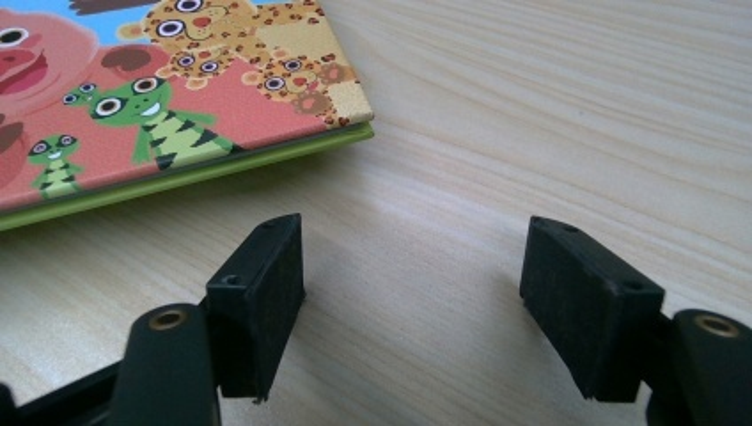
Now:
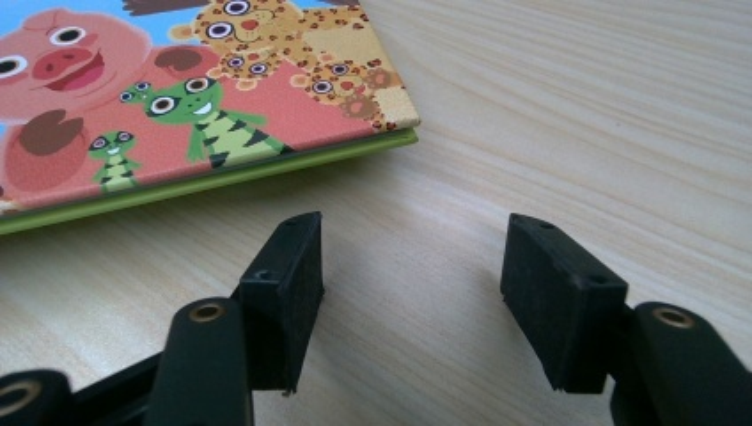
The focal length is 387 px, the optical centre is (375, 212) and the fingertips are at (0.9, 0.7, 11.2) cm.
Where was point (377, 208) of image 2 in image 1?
[339, 205]
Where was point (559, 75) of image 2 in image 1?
[524, 65]
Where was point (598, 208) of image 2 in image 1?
[561, 198]
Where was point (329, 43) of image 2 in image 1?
[282, 39]
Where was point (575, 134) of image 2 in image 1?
[539, 123]
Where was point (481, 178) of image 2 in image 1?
[444, 171]
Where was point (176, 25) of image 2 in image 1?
[125, 24]
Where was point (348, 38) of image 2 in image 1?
[302, 33]
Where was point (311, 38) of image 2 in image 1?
[264, 34]
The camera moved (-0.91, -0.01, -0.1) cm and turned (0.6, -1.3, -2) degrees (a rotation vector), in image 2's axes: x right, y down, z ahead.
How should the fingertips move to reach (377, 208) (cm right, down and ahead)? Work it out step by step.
Same point in image 1: (339, 205)
Lens distortion: small
With the camera's turn undone = (339, 205) rotated by (-0.6, 1.3, 2) degrees = (348, 208)
Disparity in x = 348 - 377 = -29 px
Pixels from centre = 348 - 375 = -27 px
Depth = (focal length * move right - pixels from centre * move ahead) / disparity = (387 * (-0.91) - (-27) * (-0.1)) / (-29) = (-352.17 - 2.7) / (-29) = -354.87 / (-29) = 12.2 cm
Right of the camera = (x - centre x) * depth / focal length = (377 - 375) * 12.2 / 387 = 0.1 cm
Down from the camera = (y - centre y) * depth / focal length = (208 - 212) * 12.2 / 387 = -0.1 cm
From the fingertips = (right, down, depth) - fingertips = (0.1, -0.1, 12.2) - (0.9, 0.7, 11.2) = (-0.8, -0.8, 1.0) cm
Between the fingers? maybe
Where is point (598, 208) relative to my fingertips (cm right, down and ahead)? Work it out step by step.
Same point in image 1: (561, 198)
Lens distortion: small
With the camera's turn undone = (561, 198) rotated by (-0.6, 1.3, 2) degrees = (572, 209)
Disparity in x = 572 - 598 = -26 px
Pixels from centre = 572 - 375 = 197 px
Depth = (focal length * move right - pixels from centre * move ahead) / disparity = (387 * (-0.91) - 197 * (-0.1)) / (-26) = (-352.17 - (-19.7)) / (-26) = -332.47 / (-26) = 12.8 cm
Right of the camera = (x - centre x) * depth / focal length = (598 - 375) * 12.8 / 387 = 7.4 cm
Down from the camera = (y - centre y) * depth / focal length = (208 - 212) * 12.8 / 387 = -0.1 cm
From the fingertips = (right, down, depth) - fingertips = (7.4, -0.1, 12.8) - (0.9, 0.7, 11.2) = (6.5, -0.8, 1.6) cm
Between the fingers? no
